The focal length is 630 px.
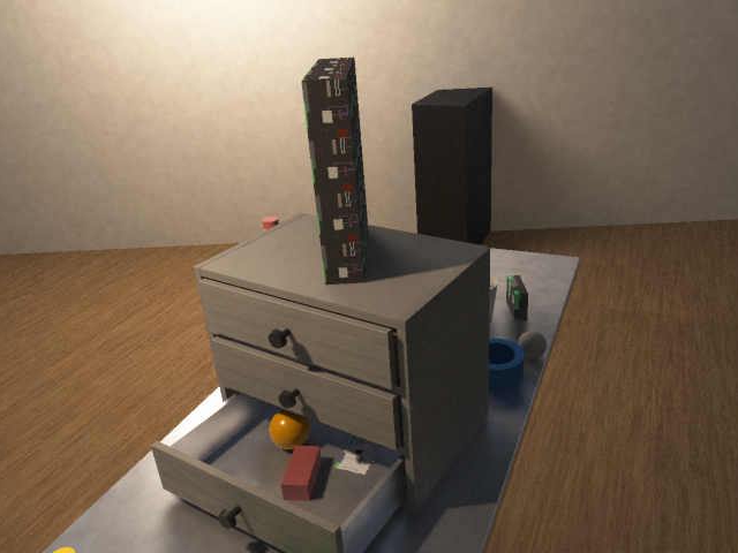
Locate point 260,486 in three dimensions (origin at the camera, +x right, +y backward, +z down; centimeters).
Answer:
(-16.6, -98.5, 32.3)

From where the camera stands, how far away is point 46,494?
221.7cm

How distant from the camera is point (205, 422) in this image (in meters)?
1.036

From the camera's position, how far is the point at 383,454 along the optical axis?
1.024 m

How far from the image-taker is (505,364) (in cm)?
116.6

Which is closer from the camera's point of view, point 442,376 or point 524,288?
point 442,376

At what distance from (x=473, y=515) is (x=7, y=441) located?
221.0cm

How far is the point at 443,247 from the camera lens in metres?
0.990

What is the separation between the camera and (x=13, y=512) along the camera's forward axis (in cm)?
215.9

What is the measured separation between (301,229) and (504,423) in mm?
488

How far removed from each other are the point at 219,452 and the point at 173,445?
0.098m

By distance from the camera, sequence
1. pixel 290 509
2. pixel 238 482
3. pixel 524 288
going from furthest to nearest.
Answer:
pixel 524 288
pixel 238 482
pixel 290 509

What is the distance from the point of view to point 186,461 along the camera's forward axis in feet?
3.033

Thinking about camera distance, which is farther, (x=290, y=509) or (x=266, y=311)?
(x=266, y=311)

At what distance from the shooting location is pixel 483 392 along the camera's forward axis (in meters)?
1.073

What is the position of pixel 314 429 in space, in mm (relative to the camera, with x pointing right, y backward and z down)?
(-93, -1097, 263)

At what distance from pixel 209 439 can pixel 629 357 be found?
2.107 m

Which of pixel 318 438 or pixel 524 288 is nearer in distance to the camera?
pixel 318 438

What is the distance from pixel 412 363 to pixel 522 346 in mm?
481

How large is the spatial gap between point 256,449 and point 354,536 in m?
0.290

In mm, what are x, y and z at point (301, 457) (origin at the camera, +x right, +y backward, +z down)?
(-103, -990, 282)

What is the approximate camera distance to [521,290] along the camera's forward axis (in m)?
1.378

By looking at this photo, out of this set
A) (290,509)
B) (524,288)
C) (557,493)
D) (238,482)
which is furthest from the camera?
(557,493)
